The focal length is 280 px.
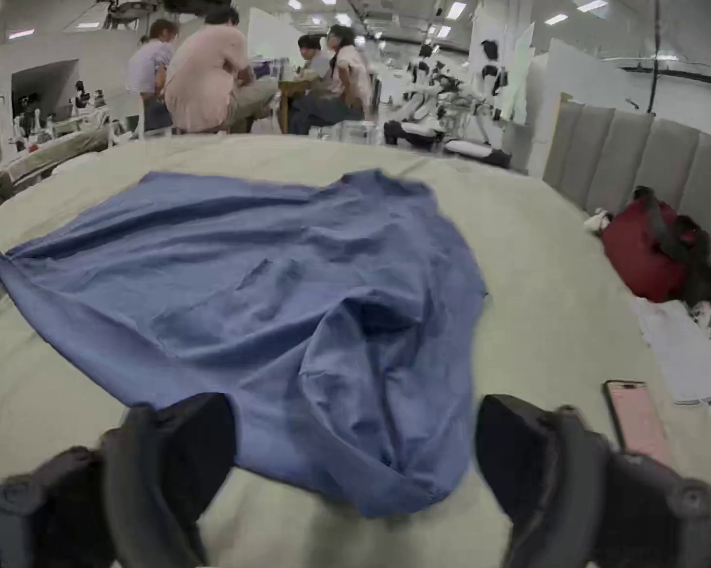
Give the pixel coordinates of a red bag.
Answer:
(649, 248)

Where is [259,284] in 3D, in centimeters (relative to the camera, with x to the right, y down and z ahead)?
(-8.9, 0.1, 24.8)

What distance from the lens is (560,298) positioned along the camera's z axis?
28.7 cm

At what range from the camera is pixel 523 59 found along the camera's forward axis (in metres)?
2.213

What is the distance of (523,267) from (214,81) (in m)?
1.621

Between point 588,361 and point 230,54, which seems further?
point 230,54

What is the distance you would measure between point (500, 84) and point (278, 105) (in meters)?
2.135

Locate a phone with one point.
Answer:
[637,419]

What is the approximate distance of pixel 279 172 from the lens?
53.3 cm

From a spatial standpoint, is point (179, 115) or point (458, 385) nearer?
point (458, 385)

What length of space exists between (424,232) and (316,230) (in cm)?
13.7

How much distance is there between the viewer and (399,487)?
0.117 m

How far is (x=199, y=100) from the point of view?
3.588 feet

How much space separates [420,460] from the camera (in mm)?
139

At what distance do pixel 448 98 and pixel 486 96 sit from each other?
1.055 meters

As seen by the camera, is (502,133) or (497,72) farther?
(502,133)

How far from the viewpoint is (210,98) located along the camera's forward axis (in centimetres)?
111.5

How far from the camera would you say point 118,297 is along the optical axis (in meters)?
0.206

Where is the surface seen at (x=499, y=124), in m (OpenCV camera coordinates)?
(1.514, -1.654, 2.319)
